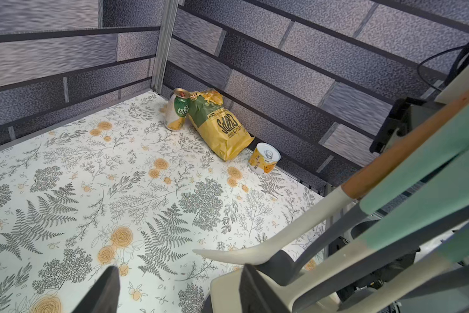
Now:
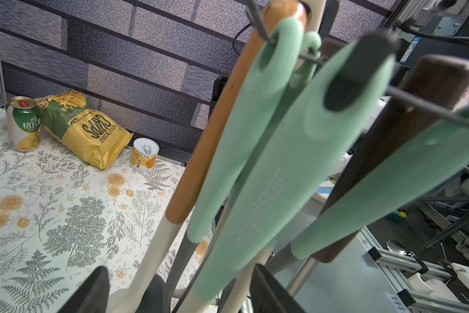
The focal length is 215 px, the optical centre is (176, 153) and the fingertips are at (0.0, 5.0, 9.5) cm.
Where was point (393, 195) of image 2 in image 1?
out of view
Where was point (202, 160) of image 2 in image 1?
[401, 152]
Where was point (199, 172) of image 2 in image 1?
[394, 160]
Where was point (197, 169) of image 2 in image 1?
[392, 157]
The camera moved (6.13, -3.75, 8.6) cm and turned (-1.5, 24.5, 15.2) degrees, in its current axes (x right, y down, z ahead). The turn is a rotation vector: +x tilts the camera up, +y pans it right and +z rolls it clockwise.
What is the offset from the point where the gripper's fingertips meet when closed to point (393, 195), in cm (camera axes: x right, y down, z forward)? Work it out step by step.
Match in image 1: out of view, so can't triangulate
Estimated depth ≈ 8.8 cm
Right of the camera = (x - centre x) * depth / focal length = (393 - 176) * 8.8 / 215 = 8.9 cm
Down from the camera = (y - centre y) * depth / focal length = (195 - 153) * 8.8 / 215 = 1.7 cm
Offset = (right, down, depth) - fingertips = (8.9, 1.7, 8.8) - (0.0, 5.0, 9.5) = (8.9, -3.3, -0.7) cm
Between the fingers? no
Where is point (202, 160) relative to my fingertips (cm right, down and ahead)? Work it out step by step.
Match in image 1: (401, 152)
Lens distortion: small
Without the rotation = (401, 152) rotated by (1.5, -24.5, -15.2) degrees = (257, 113)
Disparity in x = 257 - 202 = 55 px
Pixels from centre = 257 - 176 = 81 px
Depth = (focal length * move right - pixels from centre * move ahead) / disparity = (215 * 6.13 - 81 * 8.6) / 55 = (1317.95 - 696.6) / 55 = 621.35 / 55 = 11.3 cm
Right of the camera = (x - centre x) * depth / focal length = (202 - 176) * 11.3 / 215 = 1.4 cm
Down from the camera = (y - centre y) * depth / focal length = (160 - 153) * 11.3 / 215 = 0.4 cm
Offset = (right, down, depth) - fingertips = (1.4, 0.4, 11.3) - (0.0, 5.0, 9.5) = (1.4, -4.6, 1.8) cm
Between the fingers? no
